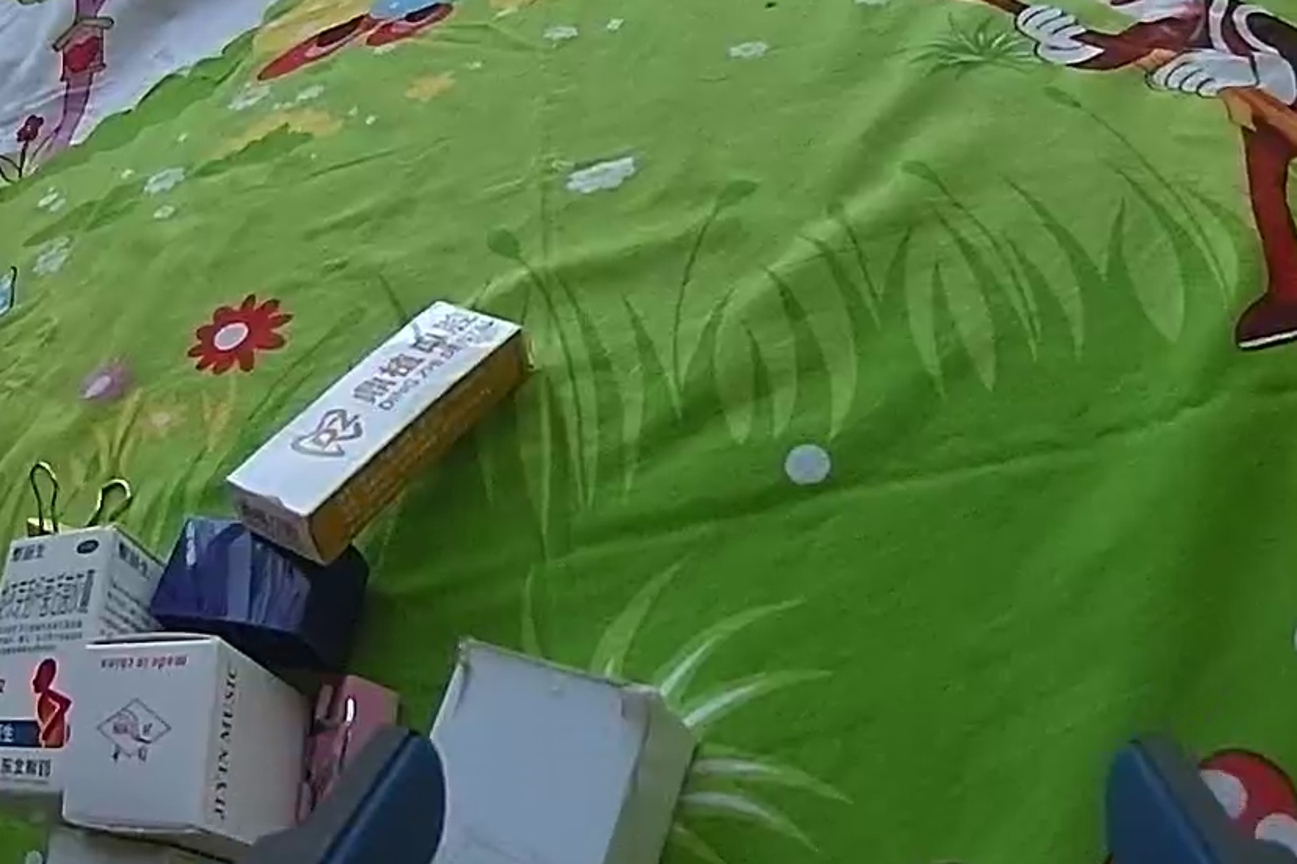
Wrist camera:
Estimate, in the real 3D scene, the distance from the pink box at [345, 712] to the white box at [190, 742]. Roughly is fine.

approx 4 cm

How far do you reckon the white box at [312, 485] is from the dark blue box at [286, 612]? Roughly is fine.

It comes to 3 cm.

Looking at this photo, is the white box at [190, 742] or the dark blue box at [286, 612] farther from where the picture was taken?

The dark blue box.

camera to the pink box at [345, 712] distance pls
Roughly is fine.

Maybe 19 cm.

